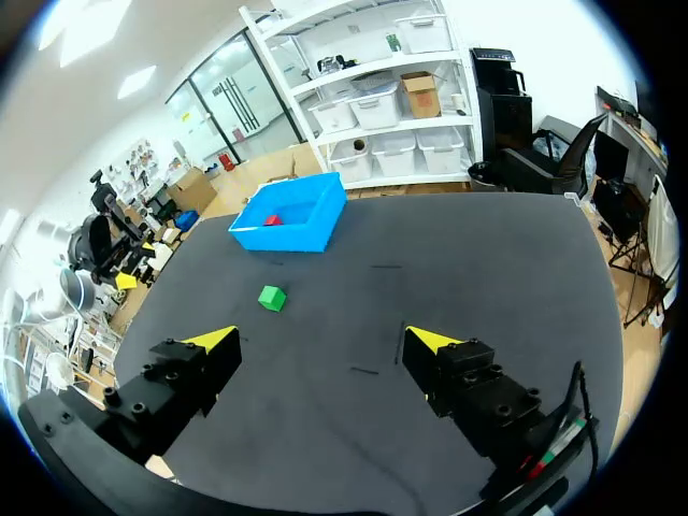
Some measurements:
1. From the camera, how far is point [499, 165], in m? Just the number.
0.839
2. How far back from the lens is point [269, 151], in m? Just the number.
3.675
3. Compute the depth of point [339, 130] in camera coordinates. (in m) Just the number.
1.386
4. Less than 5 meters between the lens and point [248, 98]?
Yes.
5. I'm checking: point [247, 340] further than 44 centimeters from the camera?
No.
